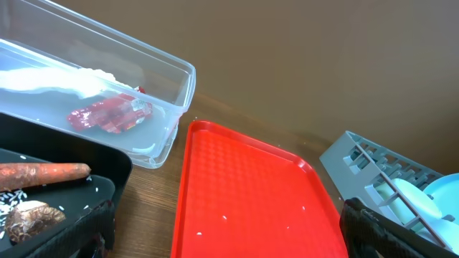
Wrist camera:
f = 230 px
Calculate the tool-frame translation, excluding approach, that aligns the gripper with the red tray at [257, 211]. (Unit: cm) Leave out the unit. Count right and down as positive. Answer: [+4.1, +19.3]
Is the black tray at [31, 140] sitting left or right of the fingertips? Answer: left
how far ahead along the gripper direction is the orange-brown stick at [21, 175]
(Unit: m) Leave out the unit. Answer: 0.102
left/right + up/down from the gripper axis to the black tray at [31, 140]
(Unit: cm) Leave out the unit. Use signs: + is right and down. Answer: [-21.3, +4.7]
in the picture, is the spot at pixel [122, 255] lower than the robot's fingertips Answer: yes
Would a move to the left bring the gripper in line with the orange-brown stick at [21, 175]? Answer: yes
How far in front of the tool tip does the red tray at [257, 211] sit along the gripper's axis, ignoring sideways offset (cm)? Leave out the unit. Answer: 19.0
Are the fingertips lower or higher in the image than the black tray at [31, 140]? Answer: lower
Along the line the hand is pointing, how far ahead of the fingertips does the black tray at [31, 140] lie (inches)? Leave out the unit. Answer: 5.7
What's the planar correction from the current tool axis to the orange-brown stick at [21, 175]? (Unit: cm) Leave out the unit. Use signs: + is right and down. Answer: [-19.3, +6.0]
